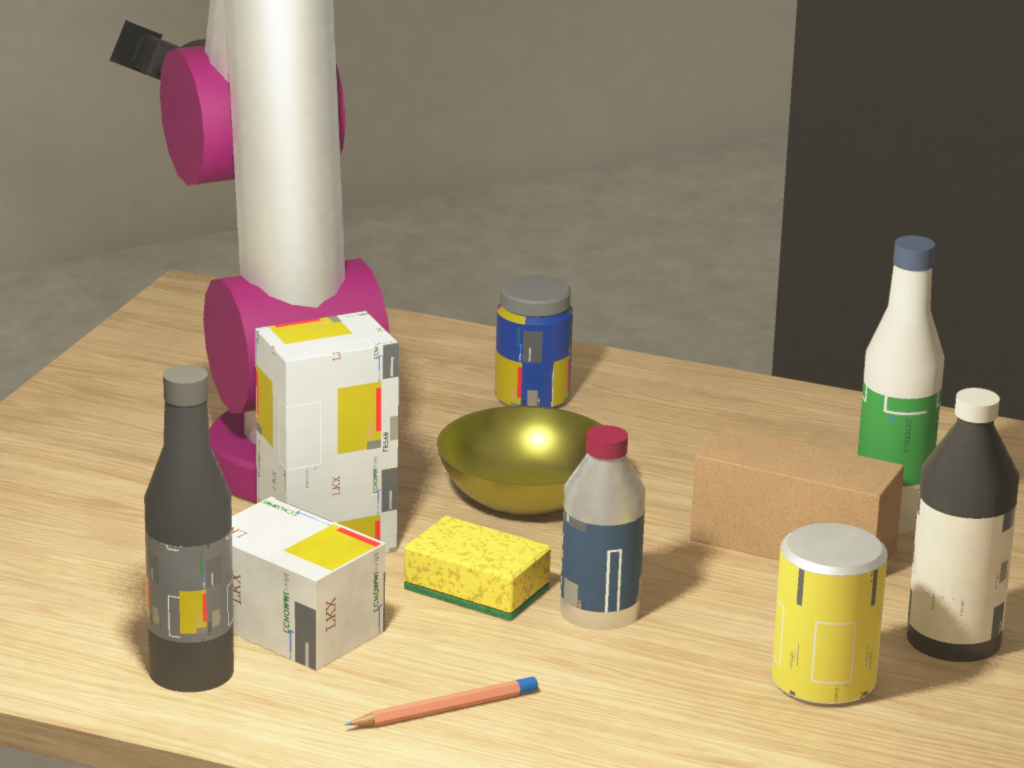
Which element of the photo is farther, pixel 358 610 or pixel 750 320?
pixel 750 320

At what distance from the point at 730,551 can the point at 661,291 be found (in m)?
2.670

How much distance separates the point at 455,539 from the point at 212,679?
235 mm

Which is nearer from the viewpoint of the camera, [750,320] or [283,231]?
[283,231]

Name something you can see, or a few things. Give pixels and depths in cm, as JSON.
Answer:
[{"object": "box", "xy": [305, 583], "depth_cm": 214.7}]

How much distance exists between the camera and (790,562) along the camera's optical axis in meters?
2.114

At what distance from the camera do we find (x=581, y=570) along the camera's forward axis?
221.8 centimetres

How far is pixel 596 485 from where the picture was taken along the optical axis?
2194mm

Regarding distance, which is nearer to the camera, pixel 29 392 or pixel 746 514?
pixel 746 514

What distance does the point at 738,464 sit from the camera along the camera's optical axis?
91.44 inches

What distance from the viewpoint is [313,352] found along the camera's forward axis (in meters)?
2.243

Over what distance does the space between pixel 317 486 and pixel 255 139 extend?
269 millimetres

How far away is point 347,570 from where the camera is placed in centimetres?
216.6

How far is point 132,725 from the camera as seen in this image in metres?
2.098

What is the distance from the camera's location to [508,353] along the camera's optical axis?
2.547m

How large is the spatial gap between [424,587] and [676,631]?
0.191m

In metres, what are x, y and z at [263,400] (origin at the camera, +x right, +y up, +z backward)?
(-0.186, -0.012, -2.289)

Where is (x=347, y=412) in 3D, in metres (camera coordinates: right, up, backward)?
(-0.122, -0.021, -2.268)
